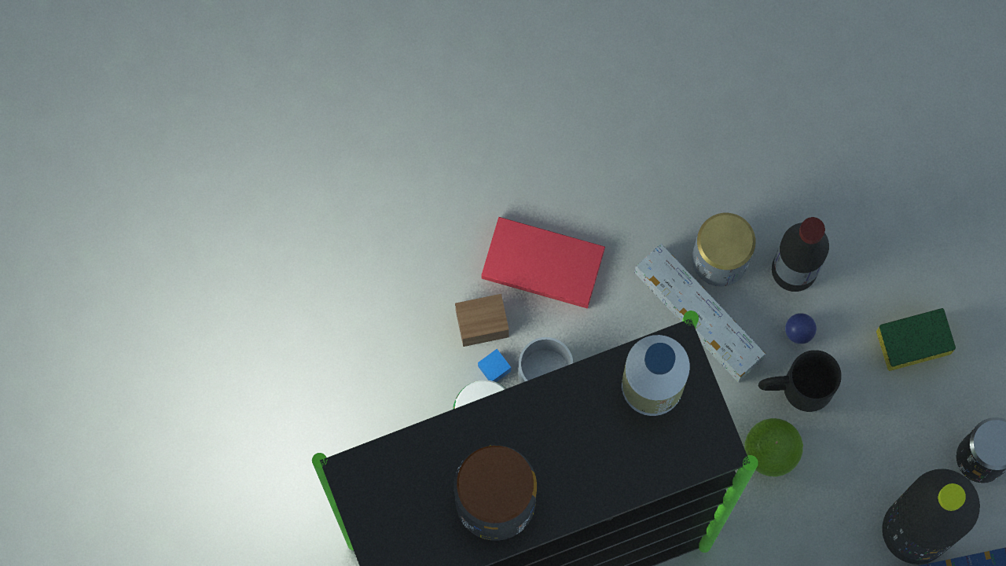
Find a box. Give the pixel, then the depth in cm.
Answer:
(543, 262), 382.7 cm

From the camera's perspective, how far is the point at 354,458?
3.073 m

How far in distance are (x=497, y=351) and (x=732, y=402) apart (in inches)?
12.16

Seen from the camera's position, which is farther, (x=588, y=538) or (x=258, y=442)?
(x=258, y=442)

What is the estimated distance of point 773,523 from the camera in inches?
148.77

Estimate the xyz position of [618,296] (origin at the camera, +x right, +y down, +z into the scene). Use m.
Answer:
(0.149, 0.018, 3.840)

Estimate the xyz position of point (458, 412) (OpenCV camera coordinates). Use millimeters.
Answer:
(-46, 134, 3083)

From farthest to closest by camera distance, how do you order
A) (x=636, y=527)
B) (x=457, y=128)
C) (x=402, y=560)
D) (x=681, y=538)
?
(x=457, y=128) → (x=681, y=538) → (x=636, y=527) → (x=402, y=560)

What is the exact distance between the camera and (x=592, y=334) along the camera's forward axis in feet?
12.564

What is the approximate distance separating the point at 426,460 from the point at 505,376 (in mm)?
753

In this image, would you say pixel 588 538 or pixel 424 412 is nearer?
pixel 588 538

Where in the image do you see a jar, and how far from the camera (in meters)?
(495, 492), 2.932 meters

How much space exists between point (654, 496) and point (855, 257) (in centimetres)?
87.9

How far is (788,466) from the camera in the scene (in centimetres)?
374.1

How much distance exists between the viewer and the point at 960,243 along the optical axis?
3.854 metres

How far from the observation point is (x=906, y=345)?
378.8cm

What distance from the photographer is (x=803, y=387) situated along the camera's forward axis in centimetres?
381.1

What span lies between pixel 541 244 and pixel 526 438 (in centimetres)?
78.3

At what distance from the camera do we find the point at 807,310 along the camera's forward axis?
3.836m
